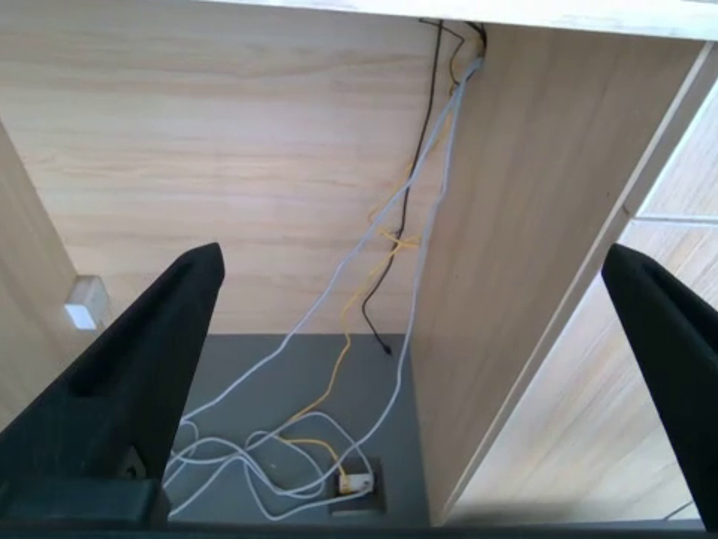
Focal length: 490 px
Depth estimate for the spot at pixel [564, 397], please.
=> About 548 mm.
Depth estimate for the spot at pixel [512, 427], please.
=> About 606 mm.
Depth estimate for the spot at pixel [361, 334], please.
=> About 1266 mm.
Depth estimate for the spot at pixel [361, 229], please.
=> About 1032 mm.
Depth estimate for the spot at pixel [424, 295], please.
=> About 1091 mm.
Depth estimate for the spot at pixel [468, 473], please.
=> About 747 mm.
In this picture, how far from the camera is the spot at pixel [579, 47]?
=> About 457 mm.
